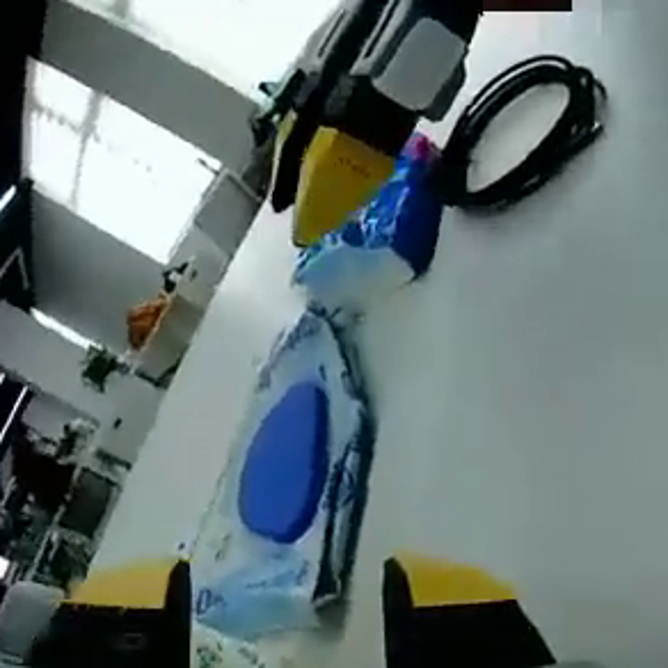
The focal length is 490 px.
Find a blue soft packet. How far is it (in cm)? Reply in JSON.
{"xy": [380, 250], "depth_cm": 30.3}
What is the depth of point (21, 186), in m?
3.999
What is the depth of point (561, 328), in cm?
17.6
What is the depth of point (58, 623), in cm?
7.2
